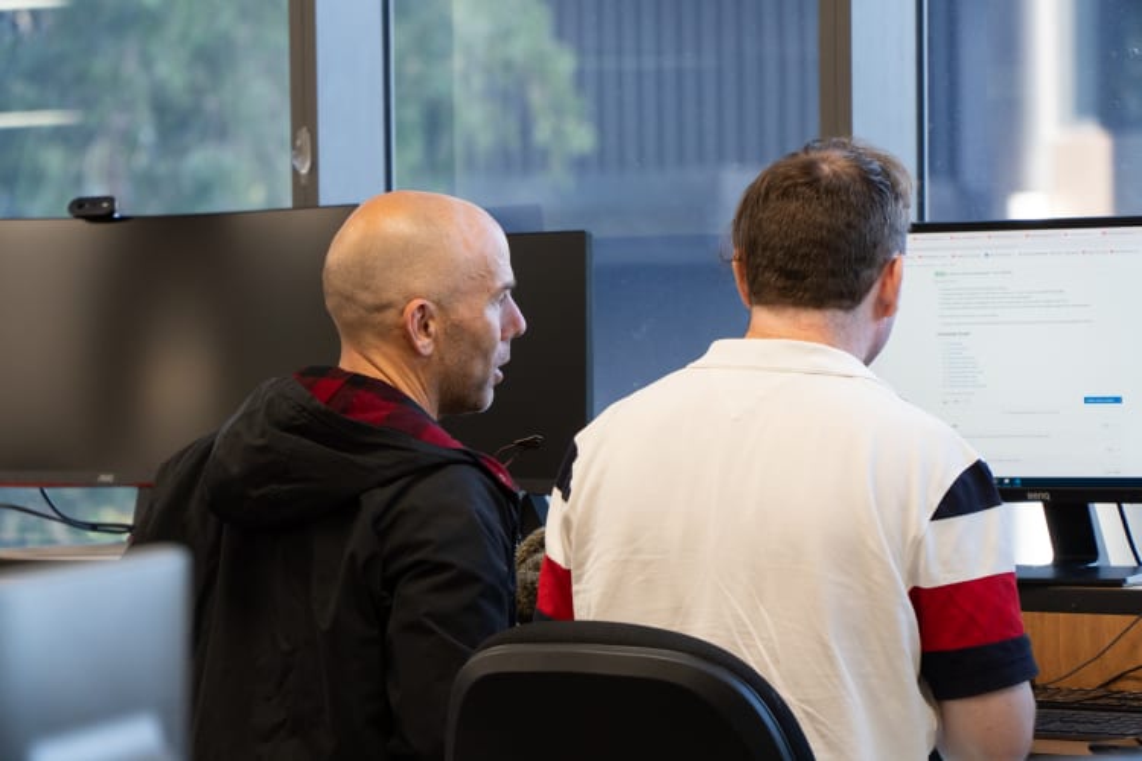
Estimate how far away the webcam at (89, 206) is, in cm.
582.0
